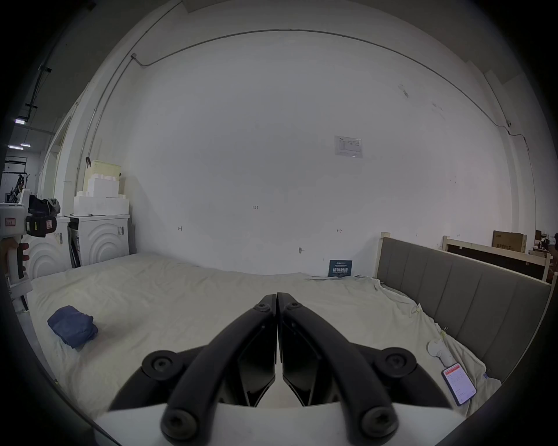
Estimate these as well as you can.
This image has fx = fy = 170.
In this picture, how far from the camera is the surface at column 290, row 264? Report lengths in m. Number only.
1.17
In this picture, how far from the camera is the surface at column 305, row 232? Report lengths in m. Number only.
1.15
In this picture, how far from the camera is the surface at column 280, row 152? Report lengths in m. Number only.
1.14
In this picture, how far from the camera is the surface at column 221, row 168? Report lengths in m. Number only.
1.17
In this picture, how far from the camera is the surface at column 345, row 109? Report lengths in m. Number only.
1.07
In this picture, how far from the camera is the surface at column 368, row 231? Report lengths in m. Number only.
1.12
